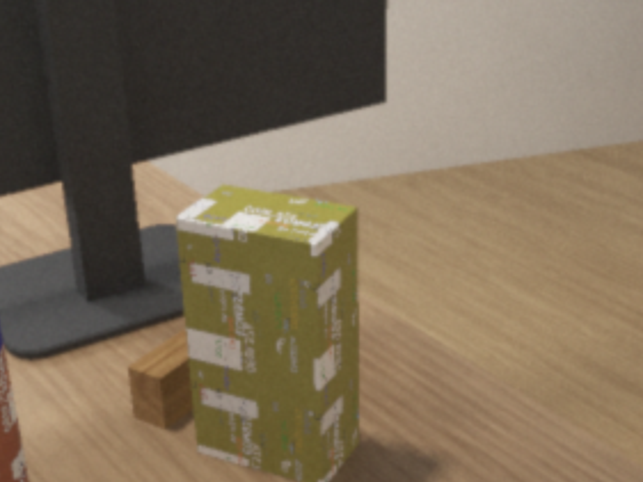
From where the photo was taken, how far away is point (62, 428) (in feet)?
2.75

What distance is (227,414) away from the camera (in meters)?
0.78

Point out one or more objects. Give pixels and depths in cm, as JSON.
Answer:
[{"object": "box", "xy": [273, 330], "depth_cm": 73.1}]

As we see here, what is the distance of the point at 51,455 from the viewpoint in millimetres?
807

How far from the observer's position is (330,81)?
1080mm

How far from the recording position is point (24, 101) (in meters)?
0.93

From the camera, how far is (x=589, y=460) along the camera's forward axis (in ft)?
2.60
